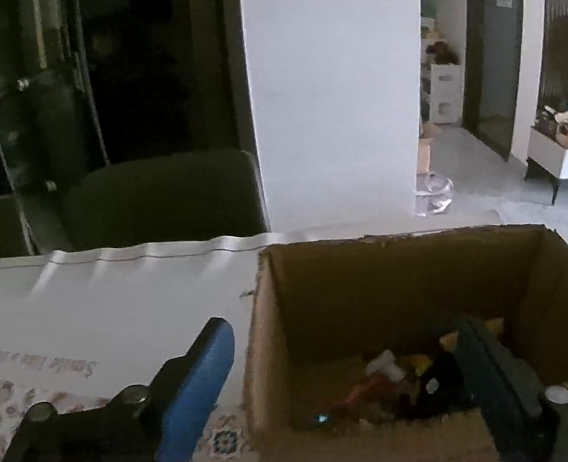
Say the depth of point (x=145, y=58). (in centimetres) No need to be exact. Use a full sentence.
From the viewpoint of this photo, point (x=145, y=58) is 128 cm away.
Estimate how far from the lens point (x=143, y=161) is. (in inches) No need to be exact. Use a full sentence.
Point (x=143, y=161) appears at a camera distance of 25 in.
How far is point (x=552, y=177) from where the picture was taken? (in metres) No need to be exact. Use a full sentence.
Looking through the camera, point (x=552, y=177) is about 1.71 m away.
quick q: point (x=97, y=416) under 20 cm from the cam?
Yep
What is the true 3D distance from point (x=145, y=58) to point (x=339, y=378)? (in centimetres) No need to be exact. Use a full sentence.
Measured in 3D, the distance from point (x=145, y=58) to point (x=339, y=378) is 142 cm.
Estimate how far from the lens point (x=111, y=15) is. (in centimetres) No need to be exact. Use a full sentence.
Relative to the camera, point (x=111, y=15) sits at a depth of 115 cm.
